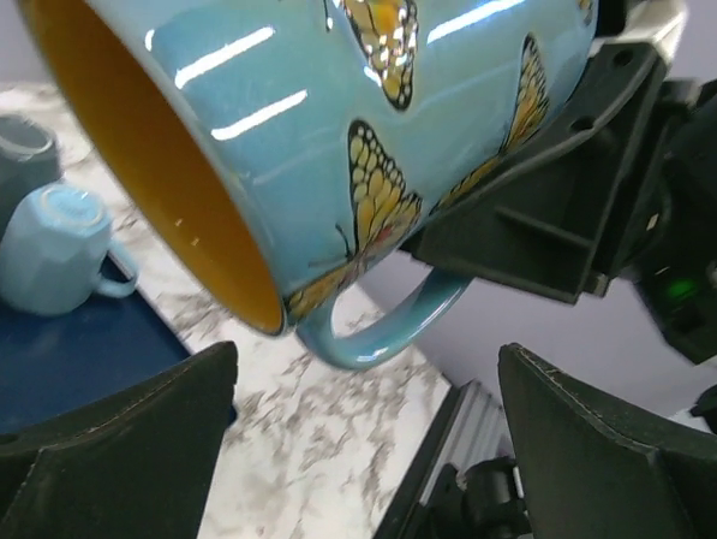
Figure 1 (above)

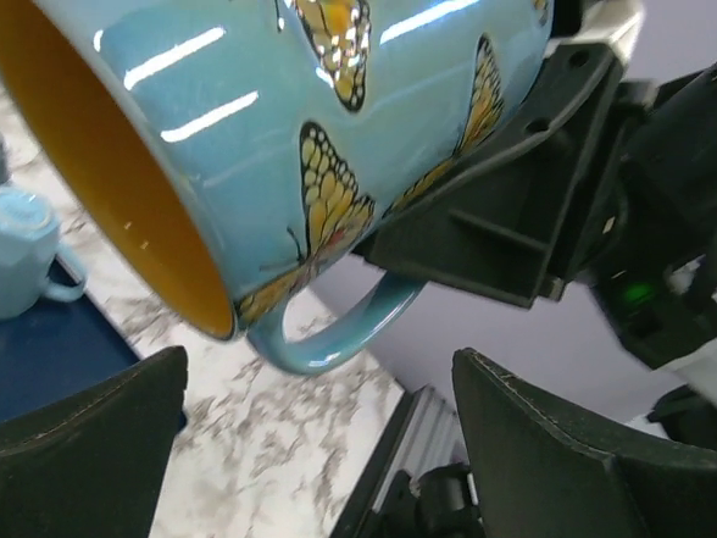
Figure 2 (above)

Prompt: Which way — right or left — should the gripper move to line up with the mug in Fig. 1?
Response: Left.

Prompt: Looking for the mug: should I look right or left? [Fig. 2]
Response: Left.

